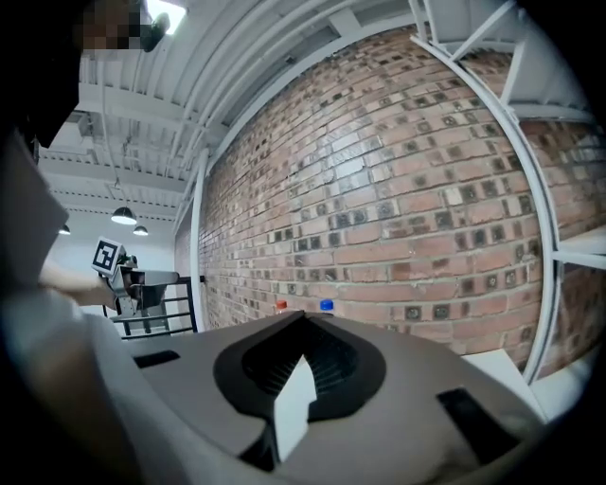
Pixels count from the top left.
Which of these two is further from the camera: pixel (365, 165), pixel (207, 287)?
Pixel (207, 287)
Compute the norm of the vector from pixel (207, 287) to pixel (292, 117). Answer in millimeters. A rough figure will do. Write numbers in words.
One thousand six hundred fifty-two millimetres
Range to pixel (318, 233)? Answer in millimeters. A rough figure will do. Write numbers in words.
Five hundred twenty-five millimetres
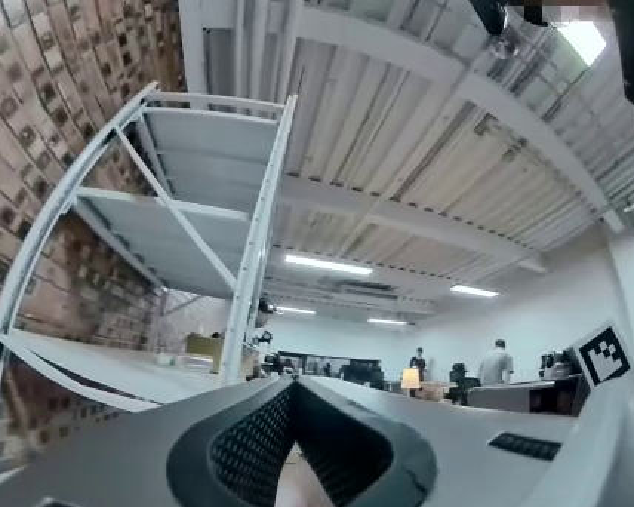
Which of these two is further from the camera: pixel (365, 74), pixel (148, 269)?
Pixel (365, 74)
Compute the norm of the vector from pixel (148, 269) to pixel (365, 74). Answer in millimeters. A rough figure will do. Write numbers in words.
One thousand eight hundred ninety-eight millimetres
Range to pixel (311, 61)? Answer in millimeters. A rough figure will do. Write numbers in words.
One thousand three hundred forty millimetres
